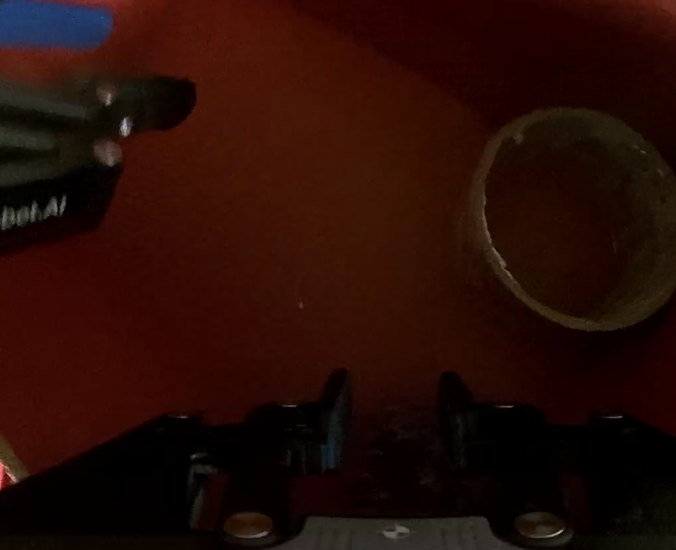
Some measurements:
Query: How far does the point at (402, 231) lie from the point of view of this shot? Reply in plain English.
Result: Along the camera's viewing axis, the point at (402, 231) is 18.2 cm out.
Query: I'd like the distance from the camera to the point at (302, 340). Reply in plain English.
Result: The estimated depth of the point at (302, 340) from the camera is 18.1 cm.
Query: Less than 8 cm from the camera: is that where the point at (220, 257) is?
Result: No.
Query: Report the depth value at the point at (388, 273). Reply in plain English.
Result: From the lens, the point at (388, 273) is about 18.1 cm away.
